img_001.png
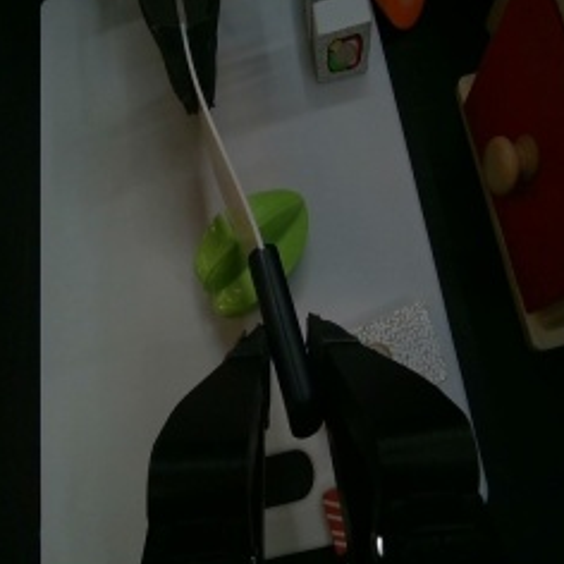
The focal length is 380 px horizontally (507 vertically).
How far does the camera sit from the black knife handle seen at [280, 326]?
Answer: 11.9cm
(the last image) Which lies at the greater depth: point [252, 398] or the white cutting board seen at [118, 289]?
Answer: The white cutting board seen at [118, 289]
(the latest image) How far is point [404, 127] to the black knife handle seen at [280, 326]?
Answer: 20.5cm
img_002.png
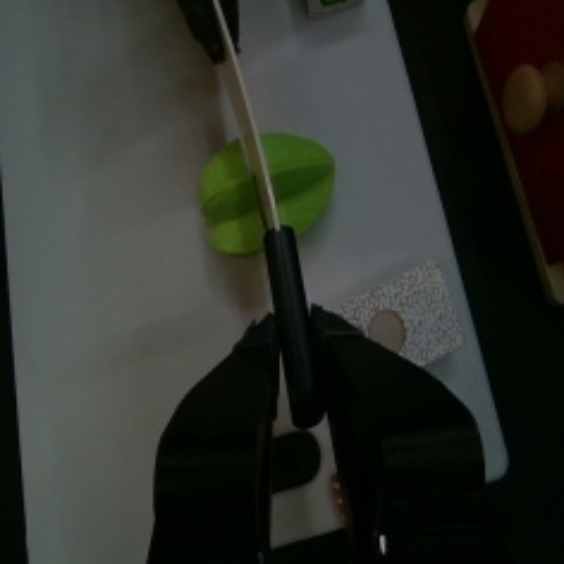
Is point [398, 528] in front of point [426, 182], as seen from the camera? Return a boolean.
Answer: True
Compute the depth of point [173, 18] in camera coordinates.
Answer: 26.5cm
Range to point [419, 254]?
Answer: 22.2cm
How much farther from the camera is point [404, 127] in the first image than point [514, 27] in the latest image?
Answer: 6.4cm
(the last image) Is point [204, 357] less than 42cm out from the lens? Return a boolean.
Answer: True
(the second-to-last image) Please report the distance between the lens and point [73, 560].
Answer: 23.0cm
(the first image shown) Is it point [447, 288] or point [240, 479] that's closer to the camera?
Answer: Point [240, 479]
